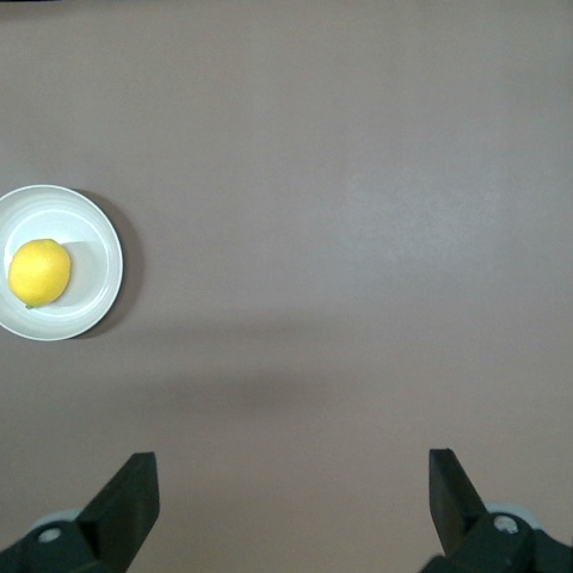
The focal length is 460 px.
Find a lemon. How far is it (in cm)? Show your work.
Pixel: (39, 267)
Endpoints: (16, 295), (64, 247)
Apparent span = √((64 − 16)² + (295 − 247)²) = 68 px
Real span ≈ 7.8 cm
Distance from the camera = focal length × real span / apparent span = 460 × 7.8 / 68 = 52.8 cm
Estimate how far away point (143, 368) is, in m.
0.603
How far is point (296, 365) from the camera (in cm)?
59.9
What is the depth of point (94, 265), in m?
0.591
